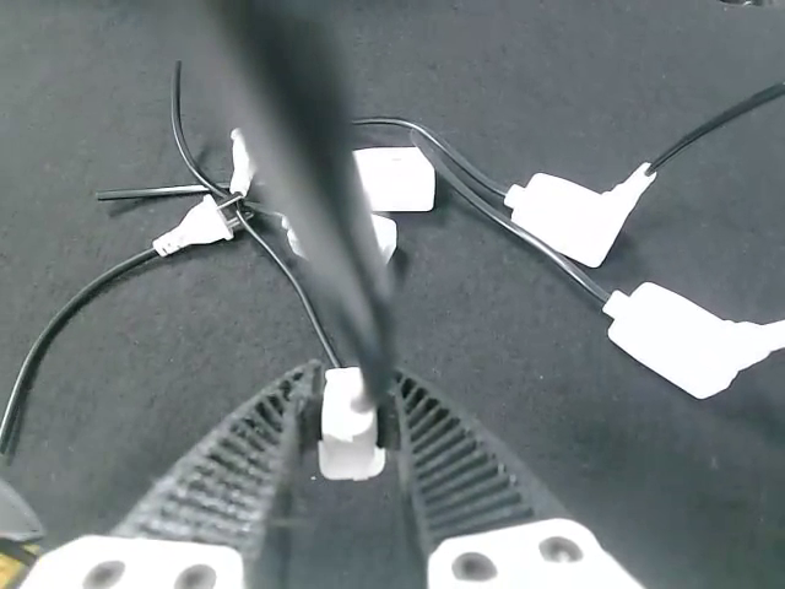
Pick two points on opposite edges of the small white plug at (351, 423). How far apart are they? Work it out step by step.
Physical size: about 1.2 cm
Edge pixels: (321, 423), (377, 423)
Size in the image = 377 - 321 = 56 px
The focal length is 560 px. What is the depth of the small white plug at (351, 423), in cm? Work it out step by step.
Distance = focal length * physical size / size in the image = 560 * 1.2 / 56 = 12.0 cm
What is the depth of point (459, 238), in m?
0.280
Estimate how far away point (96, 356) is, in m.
0.272
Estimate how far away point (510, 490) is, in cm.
8.8
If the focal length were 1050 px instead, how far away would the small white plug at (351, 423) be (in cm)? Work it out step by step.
Distance = focal length * physical size / size in the image = 1050 * 1.2 / 56 = 22.5 cm
